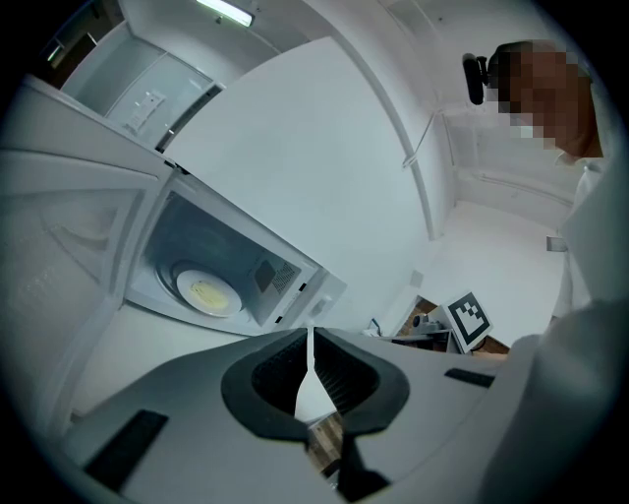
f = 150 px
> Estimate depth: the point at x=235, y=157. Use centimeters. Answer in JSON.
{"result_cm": 48.2}
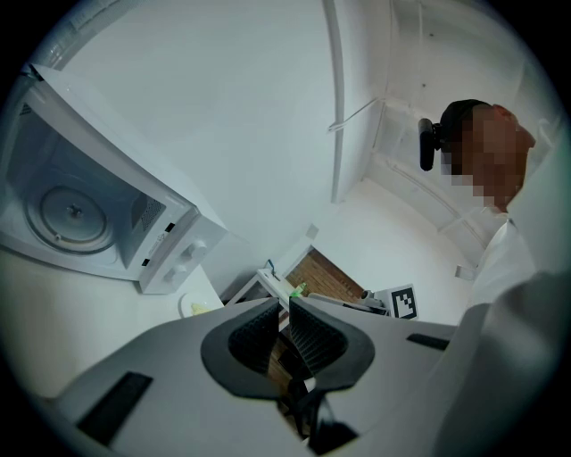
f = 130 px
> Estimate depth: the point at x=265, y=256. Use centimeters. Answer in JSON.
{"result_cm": 158.5}
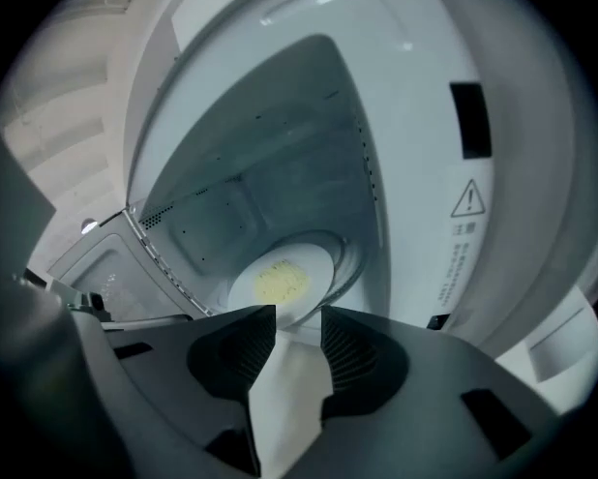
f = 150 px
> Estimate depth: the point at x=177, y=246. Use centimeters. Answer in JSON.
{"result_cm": 20.9}
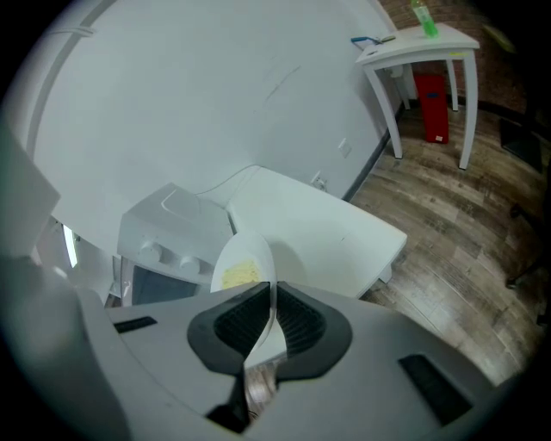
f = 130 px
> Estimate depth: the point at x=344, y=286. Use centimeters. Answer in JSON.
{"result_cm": 12.9}
